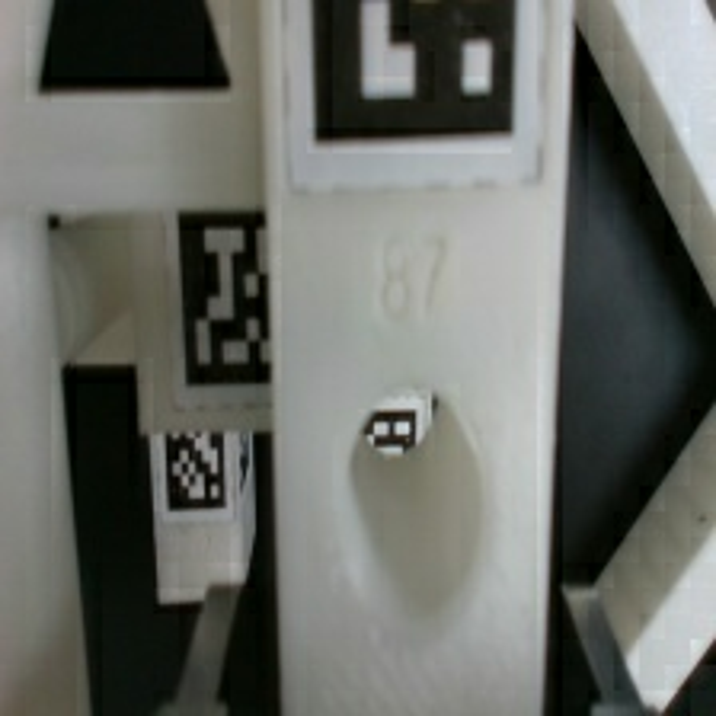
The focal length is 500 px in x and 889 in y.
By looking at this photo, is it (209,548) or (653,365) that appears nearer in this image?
(209,548)

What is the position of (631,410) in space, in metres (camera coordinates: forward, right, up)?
(0.205, 0.108, -0.013)

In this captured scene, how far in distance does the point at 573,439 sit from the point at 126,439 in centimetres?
18.3

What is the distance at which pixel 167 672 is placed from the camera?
221 mm

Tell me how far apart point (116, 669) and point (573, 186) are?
22.1 cm

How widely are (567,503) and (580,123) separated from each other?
86mm

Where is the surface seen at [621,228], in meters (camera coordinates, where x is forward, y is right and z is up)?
(0.196, 0.100, 0.027)

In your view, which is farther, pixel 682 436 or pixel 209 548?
pixel 682 436

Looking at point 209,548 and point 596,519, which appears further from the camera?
point 596,519

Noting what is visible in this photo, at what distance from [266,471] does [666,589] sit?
155 mm

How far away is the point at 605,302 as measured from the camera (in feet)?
0.655

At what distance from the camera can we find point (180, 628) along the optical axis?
0.716 feet

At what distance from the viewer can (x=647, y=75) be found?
16.0cm

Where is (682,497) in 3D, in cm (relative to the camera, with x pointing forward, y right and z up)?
(19.8, 12.5, -3.2)

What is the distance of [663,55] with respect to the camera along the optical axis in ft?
0.521

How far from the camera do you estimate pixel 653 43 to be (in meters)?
0.158

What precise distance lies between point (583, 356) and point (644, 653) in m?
0.066

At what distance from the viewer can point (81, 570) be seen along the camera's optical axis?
0.215 metres

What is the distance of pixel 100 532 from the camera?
8.38 inches

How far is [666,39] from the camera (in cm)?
15.8
